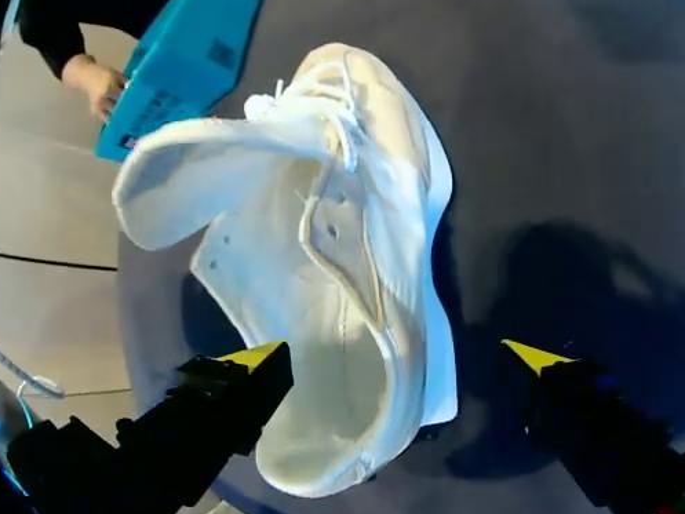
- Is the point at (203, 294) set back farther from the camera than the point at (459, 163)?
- yes
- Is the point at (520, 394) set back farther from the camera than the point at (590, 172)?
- no
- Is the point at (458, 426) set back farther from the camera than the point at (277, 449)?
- yes
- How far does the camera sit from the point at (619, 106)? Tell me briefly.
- About 10.9 centimetres.
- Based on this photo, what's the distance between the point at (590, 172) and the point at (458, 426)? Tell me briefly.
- Around 19.4 centimetres.
